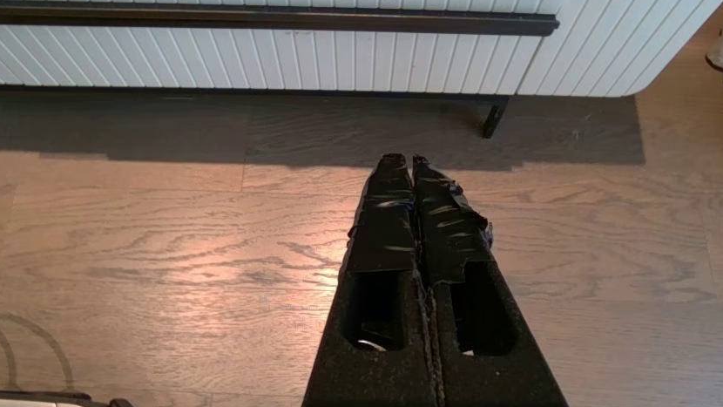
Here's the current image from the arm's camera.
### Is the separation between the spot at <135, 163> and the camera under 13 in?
no

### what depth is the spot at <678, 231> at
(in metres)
about 0.728 m

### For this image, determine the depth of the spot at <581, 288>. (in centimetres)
about 70.3 cm

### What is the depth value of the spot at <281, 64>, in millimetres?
about 619 mm

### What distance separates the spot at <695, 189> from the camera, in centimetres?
about 74.8 cm

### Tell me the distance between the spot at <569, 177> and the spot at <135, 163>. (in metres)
about 0.590 m

